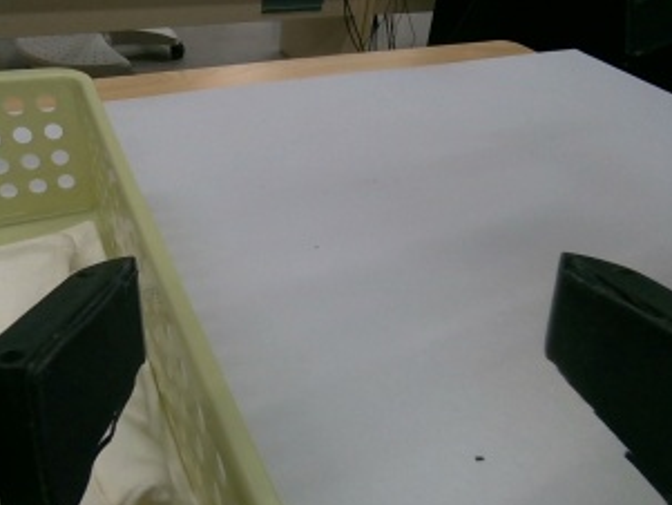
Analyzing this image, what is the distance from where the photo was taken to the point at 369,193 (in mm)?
339

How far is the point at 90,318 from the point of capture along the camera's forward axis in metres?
0.071

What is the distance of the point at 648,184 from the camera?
0.404 meters

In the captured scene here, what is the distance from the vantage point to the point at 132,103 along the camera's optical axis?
38.7 cm

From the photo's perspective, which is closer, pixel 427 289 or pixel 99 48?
pixel 427 289

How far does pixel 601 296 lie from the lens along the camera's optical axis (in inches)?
3.21

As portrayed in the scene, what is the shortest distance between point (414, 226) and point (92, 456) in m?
0.267

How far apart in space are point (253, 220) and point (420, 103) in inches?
9.40

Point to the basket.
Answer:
[112, 184]

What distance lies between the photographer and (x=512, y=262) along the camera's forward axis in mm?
305

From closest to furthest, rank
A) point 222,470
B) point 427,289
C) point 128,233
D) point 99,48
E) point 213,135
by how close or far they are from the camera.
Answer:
point 222,470
point 128,233
point 427,289
point 213,135
point 99,48

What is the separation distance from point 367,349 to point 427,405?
0.038 metres

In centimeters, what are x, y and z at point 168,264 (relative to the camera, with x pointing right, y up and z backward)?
(-5.2, -0.4, -14.7)

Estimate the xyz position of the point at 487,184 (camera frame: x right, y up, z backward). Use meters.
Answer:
(0.112, 0.051, -0.371)

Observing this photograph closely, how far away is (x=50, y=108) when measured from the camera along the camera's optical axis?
23.7cm

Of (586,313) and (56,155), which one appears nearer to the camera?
(586,313)

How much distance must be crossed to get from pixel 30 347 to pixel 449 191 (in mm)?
325

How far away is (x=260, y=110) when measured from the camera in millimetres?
408
